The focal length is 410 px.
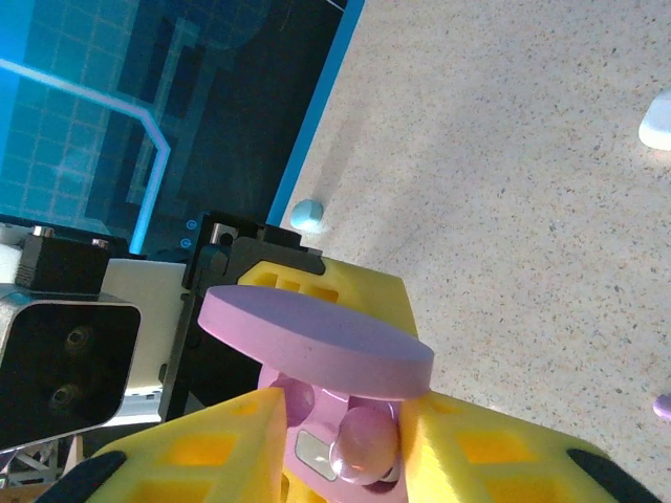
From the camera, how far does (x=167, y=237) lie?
72.8 cm

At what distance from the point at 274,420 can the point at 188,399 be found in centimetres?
8.7

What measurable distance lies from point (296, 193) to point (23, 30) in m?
0.427

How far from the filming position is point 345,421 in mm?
91

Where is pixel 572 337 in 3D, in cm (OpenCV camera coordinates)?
(18.8, 6.6, 32.5)

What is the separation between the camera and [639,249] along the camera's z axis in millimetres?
300

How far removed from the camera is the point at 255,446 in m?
0.065

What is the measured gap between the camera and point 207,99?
26.45 inches

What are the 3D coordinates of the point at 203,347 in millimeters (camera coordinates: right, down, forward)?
(-51, 35, 155)

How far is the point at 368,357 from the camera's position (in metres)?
0.075

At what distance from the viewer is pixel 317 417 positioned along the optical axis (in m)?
0.110

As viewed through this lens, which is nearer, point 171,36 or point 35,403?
point 35,403

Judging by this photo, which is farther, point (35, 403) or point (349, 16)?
point (349, 16)

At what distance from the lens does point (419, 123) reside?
507 millimetres

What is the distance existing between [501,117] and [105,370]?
413 mm

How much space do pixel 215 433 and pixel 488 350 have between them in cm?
35.4

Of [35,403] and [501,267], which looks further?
[501,267]

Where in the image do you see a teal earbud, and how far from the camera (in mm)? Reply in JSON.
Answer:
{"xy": [307, 216], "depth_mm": 630}
